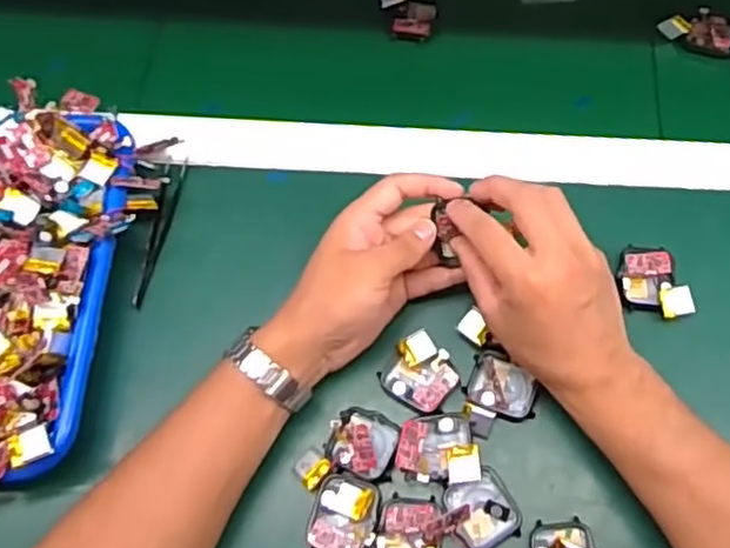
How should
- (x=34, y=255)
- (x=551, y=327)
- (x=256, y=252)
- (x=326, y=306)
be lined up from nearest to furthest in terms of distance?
1. (x=551, y=327)
2. (x=326, y=306)
3. (x=34, y=255)
4. (x=256, y=252)

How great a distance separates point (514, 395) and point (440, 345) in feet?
0.19

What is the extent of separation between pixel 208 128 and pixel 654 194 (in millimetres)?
346

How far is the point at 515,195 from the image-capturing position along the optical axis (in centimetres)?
40.4

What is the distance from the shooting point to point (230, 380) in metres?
0.43

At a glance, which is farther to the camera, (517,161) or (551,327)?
(517,161)

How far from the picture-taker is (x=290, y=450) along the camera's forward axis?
1.523 ft

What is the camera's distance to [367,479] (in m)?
0.45

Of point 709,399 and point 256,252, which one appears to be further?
point 256,252

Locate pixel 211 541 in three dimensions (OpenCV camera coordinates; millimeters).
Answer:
(-84, 151, 433)

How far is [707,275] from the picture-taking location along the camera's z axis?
1.610ft

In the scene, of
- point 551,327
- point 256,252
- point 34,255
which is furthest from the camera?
point 256,252

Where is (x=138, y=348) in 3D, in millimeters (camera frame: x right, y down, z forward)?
(-148, 49, 513)

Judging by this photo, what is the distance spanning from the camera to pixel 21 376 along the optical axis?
0.47m

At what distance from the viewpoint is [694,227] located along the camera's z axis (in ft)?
1.65

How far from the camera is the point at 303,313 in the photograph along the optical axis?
0.43 m

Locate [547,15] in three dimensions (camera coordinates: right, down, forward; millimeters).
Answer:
(312, -439, 1178)

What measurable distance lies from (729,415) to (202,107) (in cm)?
45.2

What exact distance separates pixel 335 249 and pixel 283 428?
0.383 feet

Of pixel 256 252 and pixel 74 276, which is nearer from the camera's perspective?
pixel 74 276

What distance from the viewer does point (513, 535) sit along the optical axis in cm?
43.1

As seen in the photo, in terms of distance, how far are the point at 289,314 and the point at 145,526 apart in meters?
0.13

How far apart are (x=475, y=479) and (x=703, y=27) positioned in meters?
0.40
